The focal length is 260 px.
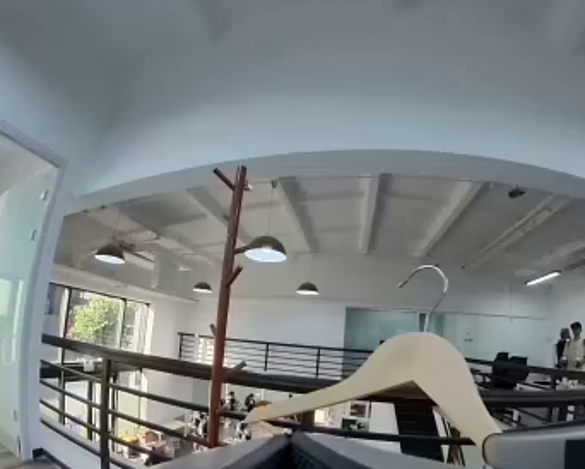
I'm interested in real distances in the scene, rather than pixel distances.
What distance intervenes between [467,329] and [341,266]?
378.2 cm

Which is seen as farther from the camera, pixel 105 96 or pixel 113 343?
pixel 113 343

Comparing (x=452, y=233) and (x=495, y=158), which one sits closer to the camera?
(x=495, y=158)

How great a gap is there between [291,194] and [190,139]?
3.052 meters

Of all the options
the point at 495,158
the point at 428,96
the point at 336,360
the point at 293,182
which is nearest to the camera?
the point at 495,158

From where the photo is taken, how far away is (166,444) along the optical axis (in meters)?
5.062

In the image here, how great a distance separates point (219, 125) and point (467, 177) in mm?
1584

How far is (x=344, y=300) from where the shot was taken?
6491 millimetres

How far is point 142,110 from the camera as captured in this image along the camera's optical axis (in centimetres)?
218.2

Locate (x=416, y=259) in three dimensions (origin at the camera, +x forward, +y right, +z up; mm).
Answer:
(6618, 3312, -545)

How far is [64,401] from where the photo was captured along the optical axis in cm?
360.4

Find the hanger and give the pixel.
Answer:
(411, 372)

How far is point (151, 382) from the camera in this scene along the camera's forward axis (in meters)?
5.692

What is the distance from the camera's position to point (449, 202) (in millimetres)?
4435

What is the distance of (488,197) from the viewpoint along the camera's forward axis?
3.997 meters

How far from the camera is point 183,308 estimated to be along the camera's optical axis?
289.54 inches

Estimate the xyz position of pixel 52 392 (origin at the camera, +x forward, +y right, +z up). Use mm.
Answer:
(3549, -5224, -2984)

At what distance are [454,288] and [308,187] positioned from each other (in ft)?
15.720
